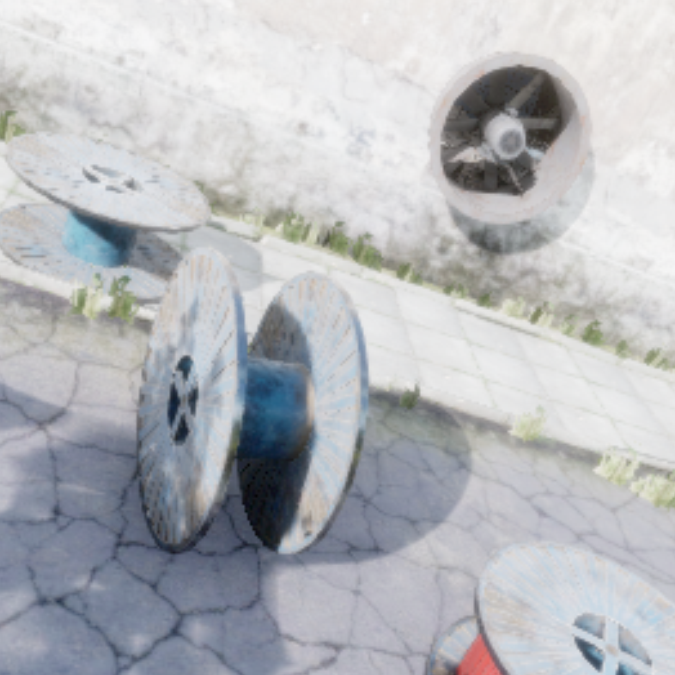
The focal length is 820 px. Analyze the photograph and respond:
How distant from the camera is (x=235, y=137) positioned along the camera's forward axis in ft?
38.5

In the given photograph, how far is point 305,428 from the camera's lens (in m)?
5.82

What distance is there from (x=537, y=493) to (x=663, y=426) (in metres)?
3.92

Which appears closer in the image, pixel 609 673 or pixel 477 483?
pixel 609 673

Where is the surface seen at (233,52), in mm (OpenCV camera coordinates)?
(-1287, -3538, 11241)

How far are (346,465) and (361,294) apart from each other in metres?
6.39

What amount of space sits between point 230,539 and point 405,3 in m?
7.70

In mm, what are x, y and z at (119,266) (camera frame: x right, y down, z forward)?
(-2361, -708, 9435)

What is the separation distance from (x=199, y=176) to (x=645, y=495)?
730 centimetres

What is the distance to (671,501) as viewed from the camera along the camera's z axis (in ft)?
30.8

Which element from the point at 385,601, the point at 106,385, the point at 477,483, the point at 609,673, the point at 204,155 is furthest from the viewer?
the point at 204,155

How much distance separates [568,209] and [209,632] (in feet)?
30.3

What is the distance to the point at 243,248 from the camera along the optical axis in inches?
446

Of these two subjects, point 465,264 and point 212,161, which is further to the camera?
point 465,264

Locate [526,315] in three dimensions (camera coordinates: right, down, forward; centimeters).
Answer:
(310, -29, 1337)

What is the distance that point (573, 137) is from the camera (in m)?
11.7

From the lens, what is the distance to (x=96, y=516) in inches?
236

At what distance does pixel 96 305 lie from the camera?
8246 millimetres

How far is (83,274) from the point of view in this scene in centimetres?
899

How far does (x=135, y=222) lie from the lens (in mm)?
8450

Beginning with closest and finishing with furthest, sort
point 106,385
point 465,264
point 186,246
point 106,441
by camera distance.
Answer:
point 106,441
point 106,385
point 186,246
point 465,264

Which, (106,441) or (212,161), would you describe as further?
(212,161)

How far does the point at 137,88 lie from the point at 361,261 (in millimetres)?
3747
